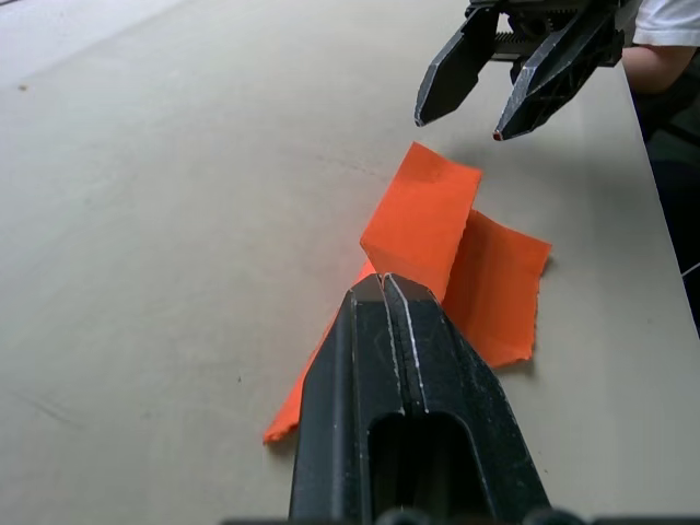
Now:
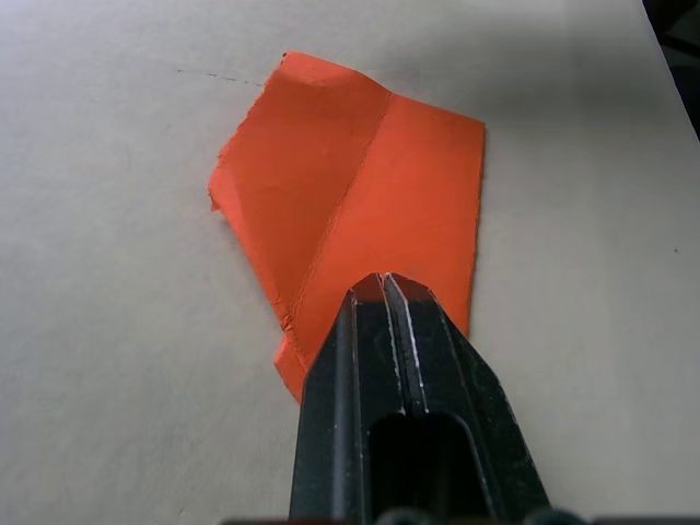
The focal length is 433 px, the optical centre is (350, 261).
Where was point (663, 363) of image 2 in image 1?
[636, 394]
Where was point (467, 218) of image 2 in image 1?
[511, 285]
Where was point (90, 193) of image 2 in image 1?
[271, 244]
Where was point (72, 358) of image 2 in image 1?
[279, 349]
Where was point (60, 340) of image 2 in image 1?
[271, 338]
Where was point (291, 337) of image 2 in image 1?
hidden
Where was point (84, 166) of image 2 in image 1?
[264, 225]
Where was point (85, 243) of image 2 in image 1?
[274, 278]
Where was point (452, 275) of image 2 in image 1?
[502, 322]
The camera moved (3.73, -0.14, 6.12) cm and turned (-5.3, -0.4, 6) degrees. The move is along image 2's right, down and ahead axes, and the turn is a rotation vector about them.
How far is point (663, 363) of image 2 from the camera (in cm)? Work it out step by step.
Match in image 1: (636, 394)
Lens distortion: small
Without the rotation = (636, 394) rotated by (5.3, 0.4, -6) degrees = (645, 322)
Disparity in y = 322 - 363 = -41 px
Pixels from centre = 322 - 261 = 61 px
Depth = (focal length × move down - pixels from centre × move ahead) / disparity = (433 × (-0.14) - 61 × 6.12) / (-41) = (-60.62 - 373.32) / (-41) = -433.94 / (-41) = 10.6 cm
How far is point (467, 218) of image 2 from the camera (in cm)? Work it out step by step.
Match in image 1: (511, 285)
Lens distortion: small
Without the rotation = (511, 285) rotated by (5.3, 0.4, -6) degrees = (514, 228)
Disparity in x = 514 - 467 = 47 px
Pixels from centre = 514 - 350 = 164 px
Depth = (focal length × move right - pixels from centre × move ahead) / disparity = (433 × 3.73 - 164 × 6.12) / 47 = (1615.09 - 1003.68) / 47 = 611.41 / 47 = 13.0 cm
